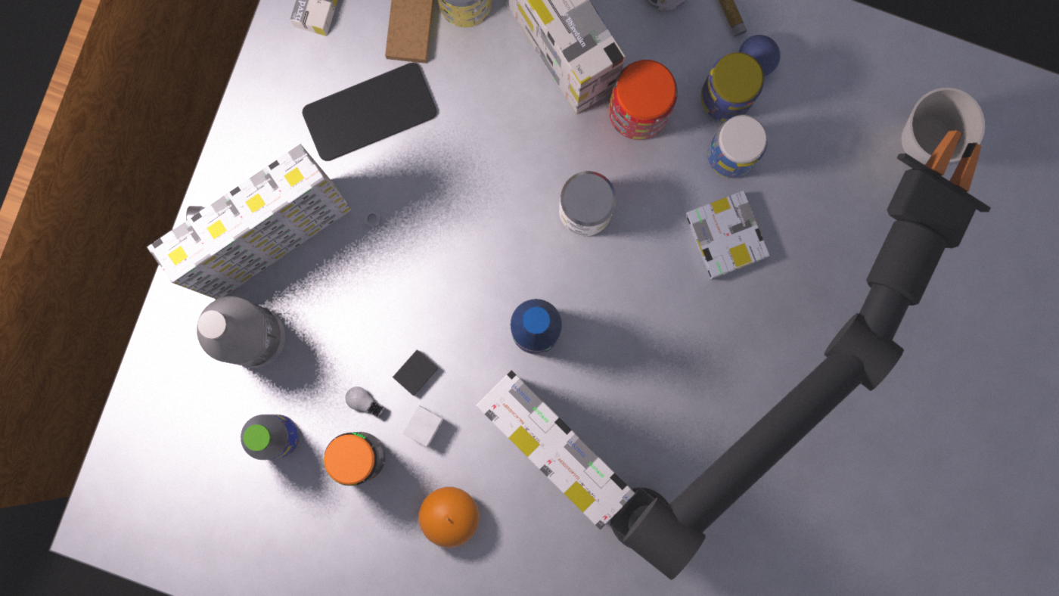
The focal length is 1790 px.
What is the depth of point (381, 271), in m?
2.230
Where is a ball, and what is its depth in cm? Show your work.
Position in the image: (762, 51)
Edge pixels: (748, 38), (777, 66)
Size in the image = √((777 − 748)² + (66 − 38)²) = 40 px
Real size ≈ 4.9 cm
Depth = focal length × real size ÷ size in the image = 1790 × 4.9 ÷ 40 = 219.3 cm
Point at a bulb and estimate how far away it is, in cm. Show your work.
Position in the image: (362, 401)
Edge pixels: (346, 393), (383, 411)
Size in the image = √((383 − 346)² + (411 − 393)²) = 41 px
Real size ≈ 5.0 cm
Depth = focal length × real size ÷ size in the image = 1790 × 5.0 ÷ 41 = 218.3 cm
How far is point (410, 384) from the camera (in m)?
2.202
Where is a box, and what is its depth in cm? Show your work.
Position in the image: (555, 449)
Edge pixels: (493, 388), (617, 511)
Size in the image = √((617 − 493)² + (511 − 388)²) = 175 px
Real size ≈ 18.8 cm
Depth = focal length × real size ÷ size in the image = 1790 × 18.8 ÷ 175 = 192.3 cm
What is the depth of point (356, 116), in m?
2.234
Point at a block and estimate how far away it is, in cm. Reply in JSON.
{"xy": [423, 426], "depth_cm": 217.7}
